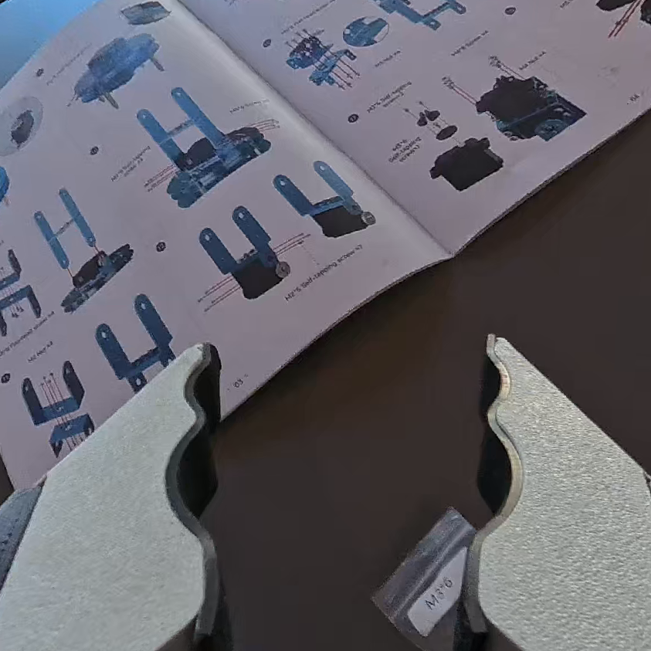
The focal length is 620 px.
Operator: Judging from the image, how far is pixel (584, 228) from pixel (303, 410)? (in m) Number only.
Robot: 0.133
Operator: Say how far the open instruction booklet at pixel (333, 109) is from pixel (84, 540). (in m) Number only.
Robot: 0.278
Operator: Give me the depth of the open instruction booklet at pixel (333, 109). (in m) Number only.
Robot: 0.324
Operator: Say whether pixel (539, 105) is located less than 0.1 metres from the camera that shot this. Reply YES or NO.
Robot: NO.
